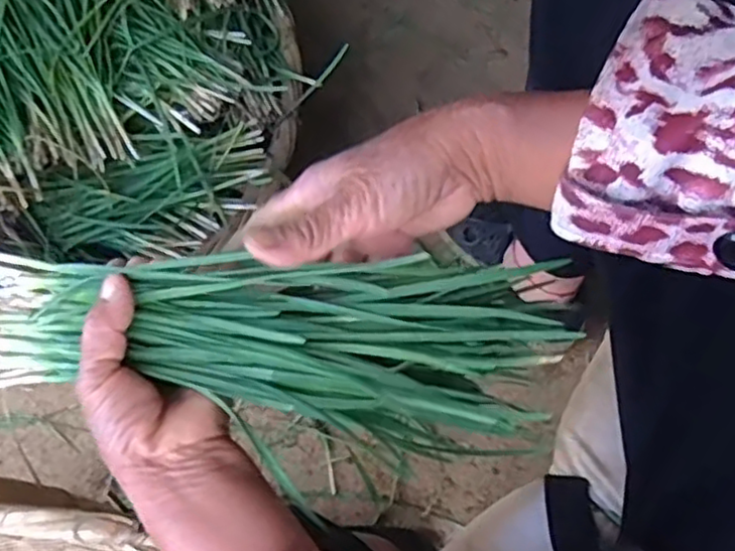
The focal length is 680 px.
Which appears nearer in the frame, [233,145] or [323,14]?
[233,145]

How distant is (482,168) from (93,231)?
0.433 m

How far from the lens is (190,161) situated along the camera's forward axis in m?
0.631

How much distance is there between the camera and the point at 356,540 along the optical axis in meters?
0.594

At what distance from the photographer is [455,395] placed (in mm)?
337

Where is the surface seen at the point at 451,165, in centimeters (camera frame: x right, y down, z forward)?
(4.0, -5.3, 32.5)

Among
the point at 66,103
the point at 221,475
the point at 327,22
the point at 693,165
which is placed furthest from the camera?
the point at 327,22

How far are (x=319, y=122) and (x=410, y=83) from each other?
0.439 feet

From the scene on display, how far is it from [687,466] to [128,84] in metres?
0.554

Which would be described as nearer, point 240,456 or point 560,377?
point 240,456

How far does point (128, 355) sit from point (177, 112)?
0.338 m

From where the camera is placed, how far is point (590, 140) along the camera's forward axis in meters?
0.309

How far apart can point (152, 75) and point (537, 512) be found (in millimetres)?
500

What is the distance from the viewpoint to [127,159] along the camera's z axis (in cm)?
62.5

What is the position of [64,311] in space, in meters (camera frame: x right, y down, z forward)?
(-0.172, 0.021, 0.394)

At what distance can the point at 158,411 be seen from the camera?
14.09 inches

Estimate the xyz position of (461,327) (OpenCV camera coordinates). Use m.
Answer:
(0.048, 0.027, 0.346)

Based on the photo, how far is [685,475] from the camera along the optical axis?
366mm

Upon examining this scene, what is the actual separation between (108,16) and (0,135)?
0.152m

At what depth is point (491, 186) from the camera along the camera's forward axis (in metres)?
0.340

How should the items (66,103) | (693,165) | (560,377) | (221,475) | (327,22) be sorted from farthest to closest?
(327,22)
(560,377)
(66,103)
(221,475)
(693,165)

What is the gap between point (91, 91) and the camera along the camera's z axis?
62.7 centimetres

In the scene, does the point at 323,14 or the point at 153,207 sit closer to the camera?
the point at 153,207
